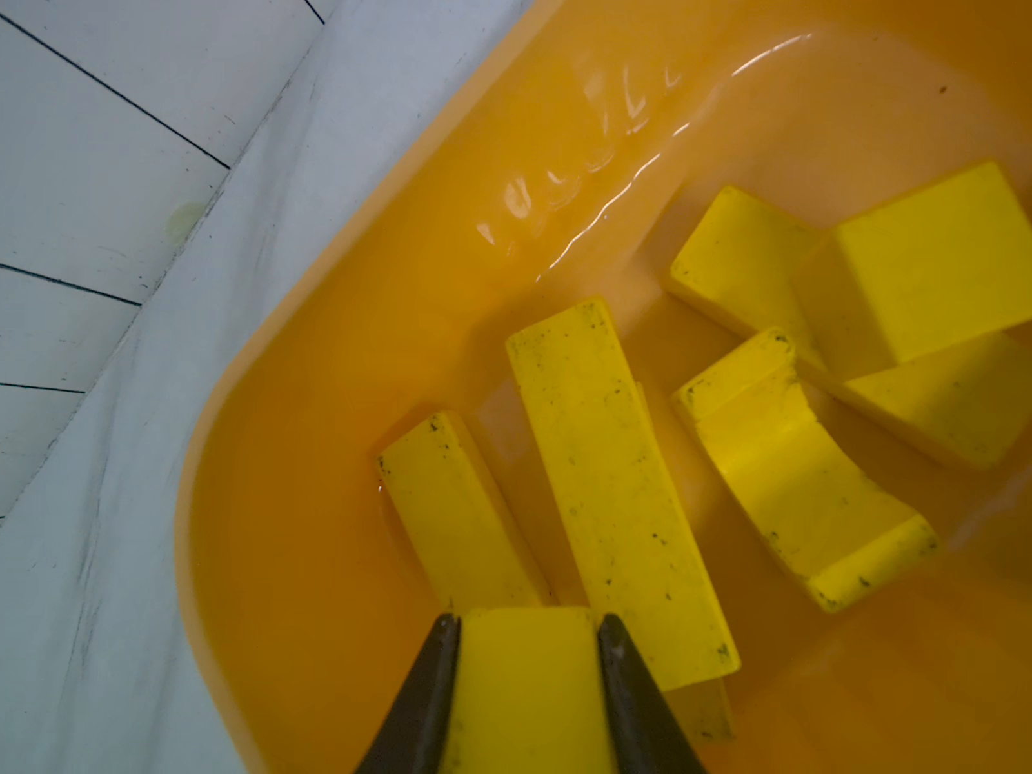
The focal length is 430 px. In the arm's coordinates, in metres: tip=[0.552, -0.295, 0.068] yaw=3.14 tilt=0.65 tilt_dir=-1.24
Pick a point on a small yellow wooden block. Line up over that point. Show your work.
Small yellow wooden block: pixel (455, 514)
Where the gripper would land: (521, 633)
Error right in the picture ≈ -0.027 m
Error up in the picture ≈ 0.020 m
Picture right, in the arm's axes = (cos(yaw), sin(yaw)) = (cos(3.14), sin(3.14)) = (-1.000, 0.002)
Picture up, in the arm's axes = (-sin(yaw), cos(yaw)) = (-0.002, -1.000)
Move = error right × picture right + error up × picture up = -0.027 × (-1.000, 0.002) + 0.020 × (-0.002, -1.000) = (0.027, -0.020) m
Target = tip + move = (0.552, -0.295) + (0.027, -0.020) = (0.579, -0.315) m
Length of the move = √(0.027² + (-0.020)²) = 0.034 m
Lined up before the move (within 0.02 m)? 0.034 ≥ 0.02, so no
